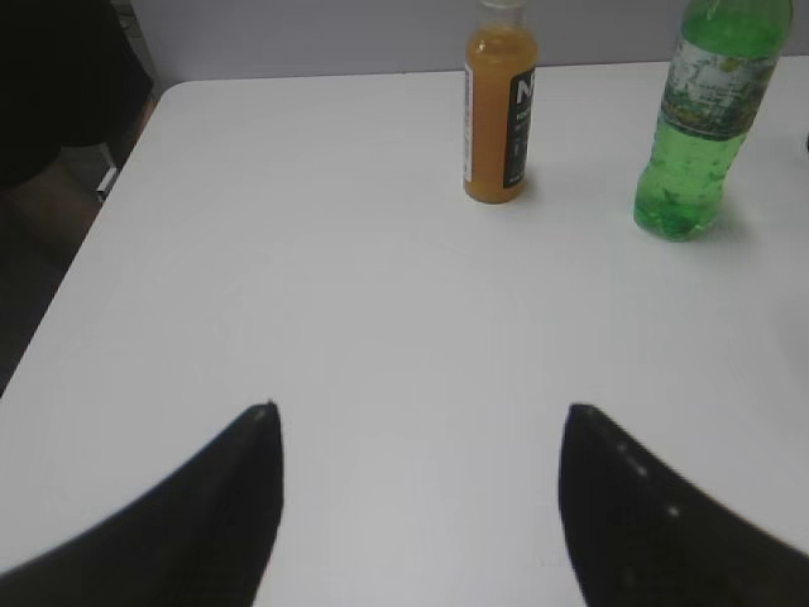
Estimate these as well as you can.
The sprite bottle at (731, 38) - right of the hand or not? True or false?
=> true
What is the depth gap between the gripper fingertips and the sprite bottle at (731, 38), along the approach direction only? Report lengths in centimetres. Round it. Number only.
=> 27
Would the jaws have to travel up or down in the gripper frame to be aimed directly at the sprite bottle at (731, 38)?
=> up
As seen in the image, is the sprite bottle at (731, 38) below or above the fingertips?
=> above
